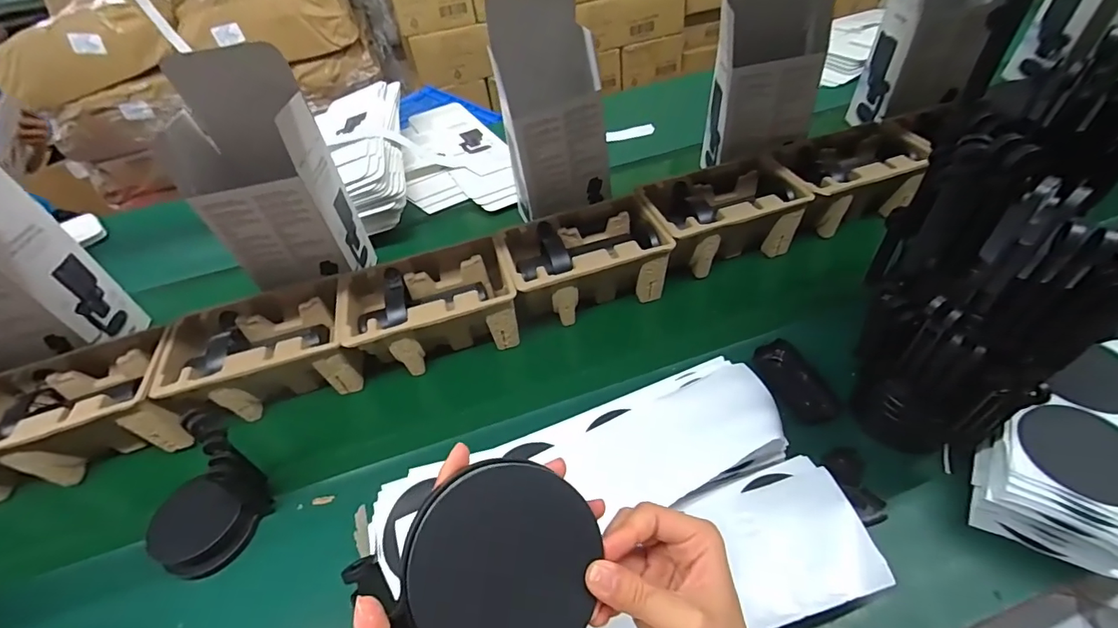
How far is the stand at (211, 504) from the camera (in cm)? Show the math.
Edges: (218, 416), (169, 572)
True span ~ 17.1 cm
Span in pixels = sqrt((218 - 169)**2 + (572 - 416)**2) = 164 px
Focal length ~ 480 px
Distance = focal length * true span / span in pixels = 480 * 17.1 / 164 = 50.0 cm
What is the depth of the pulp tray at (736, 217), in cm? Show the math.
Edges: (669, 233), (810, 191)
True span ~ 22.8 cm
Span in pixels = sqrt((810 - 669)**2 + (233 - 191)**2) = 147 px
Distance = focal length * true span / span in pixels = 480 * 22.8 / 147 = 74.4 cm
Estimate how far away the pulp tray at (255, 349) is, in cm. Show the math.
Edges: (163, 406), (358, 349)
True span ~ 27.6 cm
Span in pixels = sqrt((358 - 163)**2 + (406 - 349)**2) = 203 px
Distance = focal length * true span / span in pixels = 480 * 27.6 / 203 = 65.3 cm
